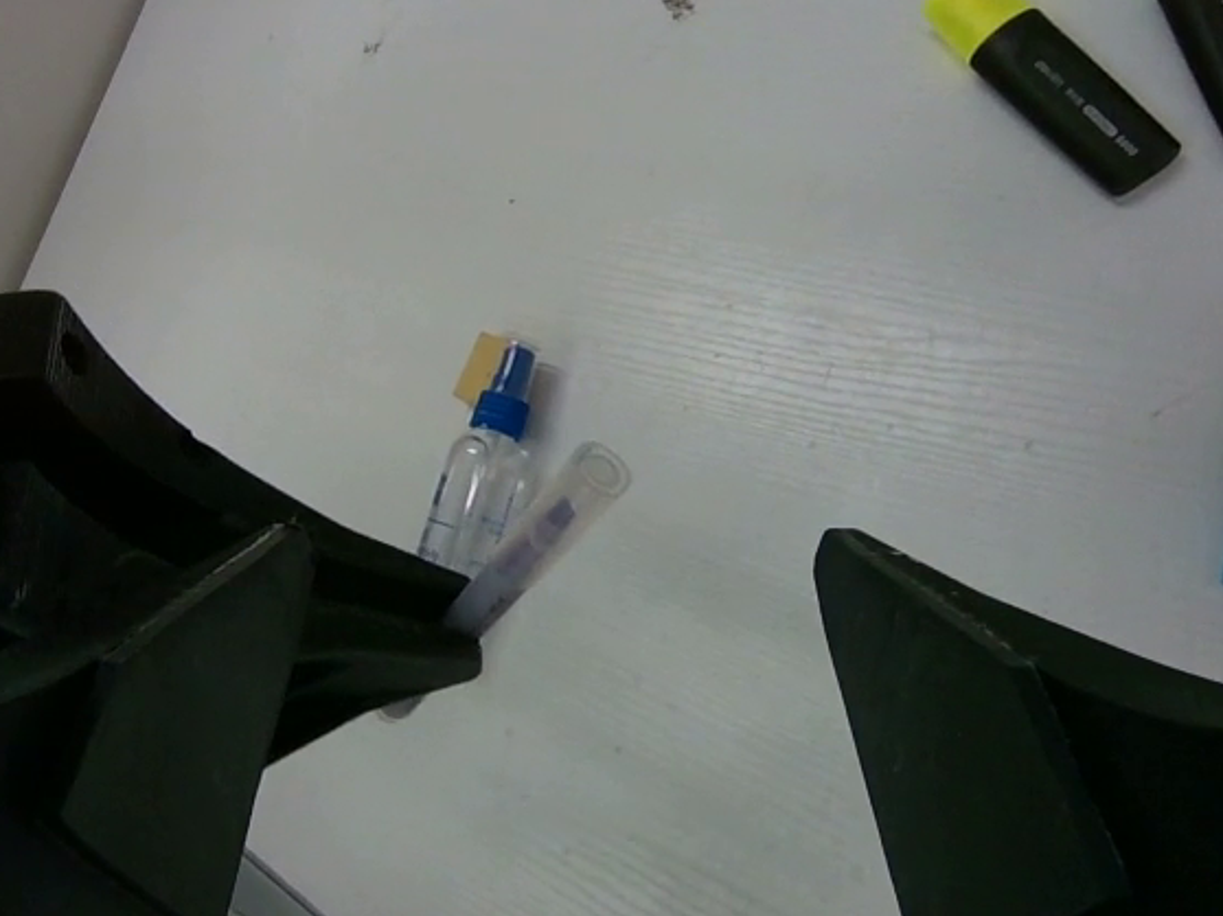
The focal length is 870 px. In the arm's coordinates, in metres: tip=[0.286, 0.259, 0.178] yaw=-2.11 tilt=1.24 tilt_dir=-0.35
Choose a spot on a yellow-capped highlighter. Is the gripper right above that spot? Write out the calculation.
Yellow-capped highlighter: at (987, 23)
Where the gripper would land: (819, 632)
Gap right in the image ≈ 0.085 m
Gap up in the image ≈ 0.205 m
Image right, in the arm's axes = (cos(yaw), sin(yaw)) = (cos(-2.11), sin(-2.11)) = (-0.513, -0.858)
Image up, in the arm's axes = (-sin(yaw), cos(yaw)) = (0.858, -0.513)
Move = gap right × image right + gap up × image up = 0.085 × (-0.513, -0.858) + 0.205 × (0.858, -0.513) = (0.132, -0.178) m
Goal = tip + move = (0.286, 0.259) + (0.132, -0.178) = (0.418, 0.081) m
Distance to move = √(0.132² + (-0.178)²) = 0.222 m
Lined up (within 0.02 m)? 0.222 ≥ 0.02, so no
